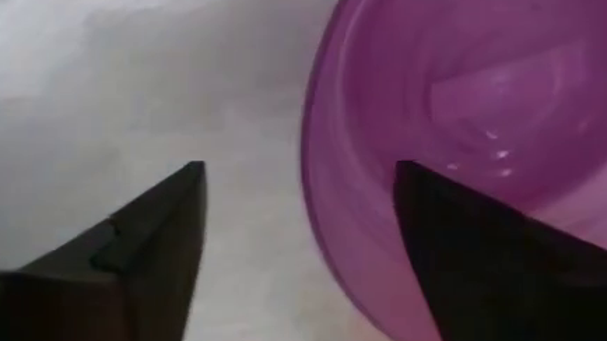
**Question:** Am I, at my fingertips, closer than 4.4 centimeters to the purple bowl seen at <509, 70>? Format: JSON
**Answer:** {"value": false}

